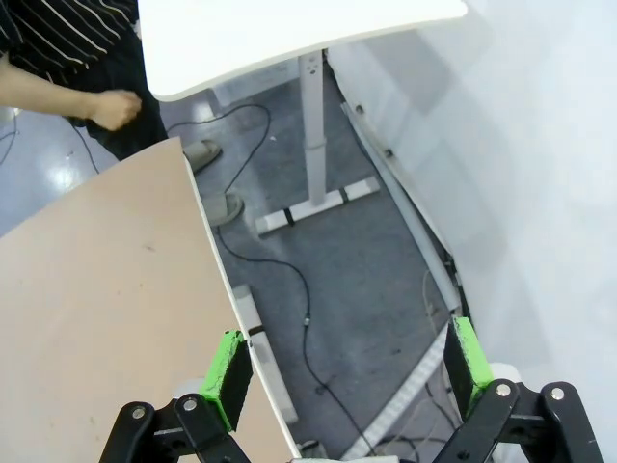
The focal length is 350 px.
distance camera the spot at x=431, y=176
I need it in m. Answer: Its depth is about 0.997 m.
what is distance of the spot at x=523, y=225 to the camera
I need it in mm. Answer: It's about 670 mm away.
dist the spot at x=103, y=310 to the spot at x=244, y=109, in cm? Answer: ~126.0 cm
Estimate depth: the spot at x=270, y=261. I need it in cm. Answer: The camera is 121.8 cm from the spot at x=270, y=261.
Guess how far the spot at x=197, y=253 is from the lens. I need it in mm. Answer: That's 375 mm.
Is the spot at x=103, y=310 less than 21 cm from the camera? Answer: no
